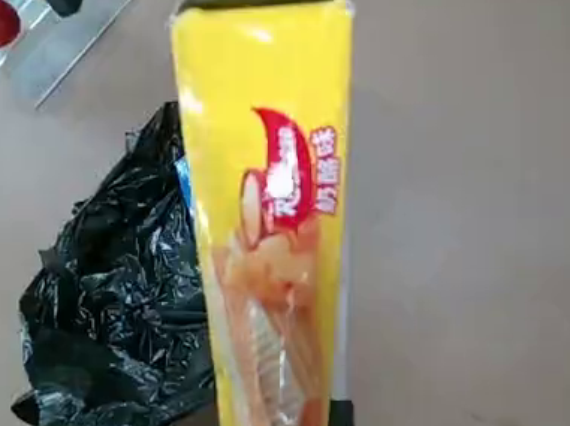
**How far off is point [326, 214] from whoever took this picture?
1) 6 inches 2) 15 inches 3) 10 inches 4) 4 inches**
4

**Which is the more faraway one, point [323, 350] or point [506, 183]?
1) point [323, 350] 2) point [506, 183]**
2

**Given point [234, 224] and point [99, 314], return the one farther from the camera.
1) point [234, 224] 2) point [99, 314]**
2

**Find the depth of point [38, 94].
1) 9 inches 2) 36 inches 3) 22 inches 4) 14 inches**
2

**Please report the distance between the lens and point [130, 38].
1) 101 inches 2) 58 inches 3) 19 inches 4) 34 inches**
4

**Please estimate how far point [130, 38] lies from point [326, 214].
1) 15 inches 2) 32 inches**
2

